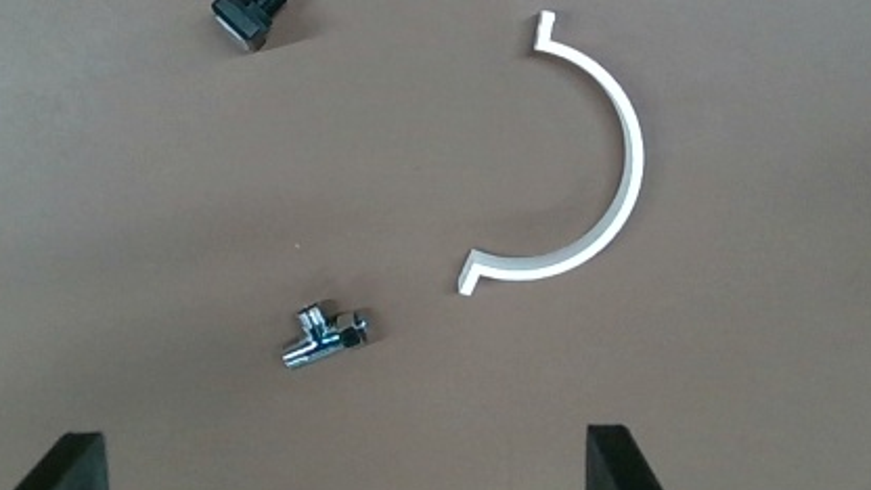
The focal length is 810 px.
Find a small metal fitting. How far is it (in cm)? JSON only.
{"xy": [327, 336], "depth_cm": 54.7}
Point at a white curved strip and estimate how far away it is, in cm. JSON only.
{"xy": [482, 266], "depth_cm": 53.8}
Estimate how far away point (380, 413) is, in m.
0.566
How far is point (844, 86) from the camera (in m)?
0.522
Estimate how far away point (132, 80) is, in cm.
54.8
